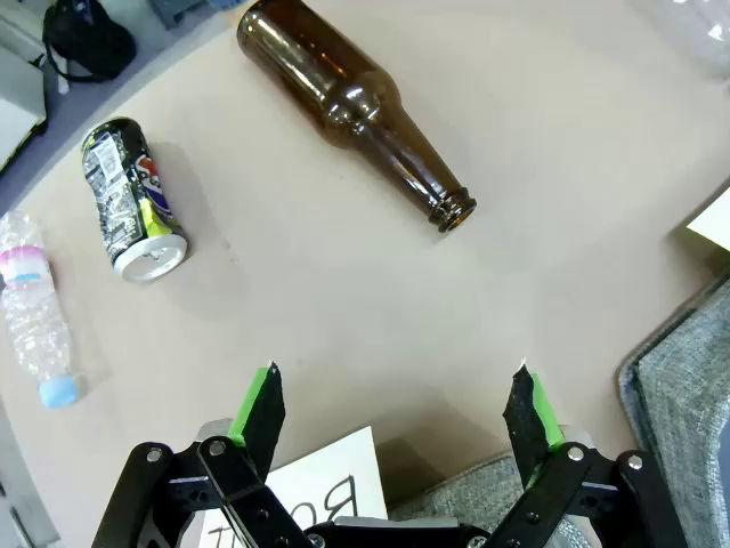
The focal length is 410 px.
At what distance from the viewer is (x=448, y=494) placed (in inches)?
8.01

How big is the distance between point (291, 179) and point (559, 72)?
197mm

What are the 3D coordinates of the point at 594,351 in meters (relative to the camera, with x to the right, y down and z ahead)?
(0.138, 0.042, 0.219)

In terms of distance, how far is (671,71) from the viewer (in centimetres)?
22.2

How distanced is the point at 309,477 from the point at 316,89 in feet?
0.705

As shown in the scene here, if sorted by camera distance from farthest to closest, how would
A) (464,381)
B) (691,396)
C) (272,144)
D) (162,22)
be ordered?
(162,22) → (272,144) → (464,381) → (691,396)

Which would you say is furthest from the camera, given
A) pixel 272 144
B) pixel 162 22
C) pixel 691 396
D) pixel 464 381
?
pixel 162 22

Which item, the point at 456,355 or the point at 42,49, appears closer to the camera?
the point at 456,355

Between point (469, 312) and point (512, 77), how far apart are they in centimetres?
15.8

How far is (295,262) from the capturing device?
0.252 metres

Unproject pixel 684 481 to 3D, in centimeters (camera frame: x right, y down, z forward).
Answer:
(15.8, 9.9, 14.1)

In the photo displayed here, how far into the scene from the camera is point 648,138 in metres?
0.223

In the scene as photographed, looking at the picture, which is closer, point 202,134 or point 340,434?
point 340,434

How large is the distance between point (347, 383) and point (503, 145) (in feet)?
0.570

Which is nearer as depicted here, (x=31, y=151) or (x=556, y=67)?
(x=556, y=67)

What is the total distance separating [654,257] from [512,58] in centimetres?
16.1

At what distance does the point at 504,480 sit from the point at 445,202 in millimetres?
149

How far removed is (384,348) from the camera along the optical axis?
0.784 ft

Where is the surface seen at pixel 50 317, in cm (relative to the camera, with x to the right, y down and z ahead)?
(-25.0, 3.0, 26.1)

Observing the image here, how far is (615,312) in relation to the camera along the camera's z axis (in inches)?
8.62

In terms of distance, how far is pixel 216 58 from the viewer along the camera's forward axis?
10.97 inches

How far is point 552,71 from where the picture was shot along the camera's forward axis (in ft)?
0.776

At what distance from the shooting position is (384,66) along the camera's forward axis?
255mm
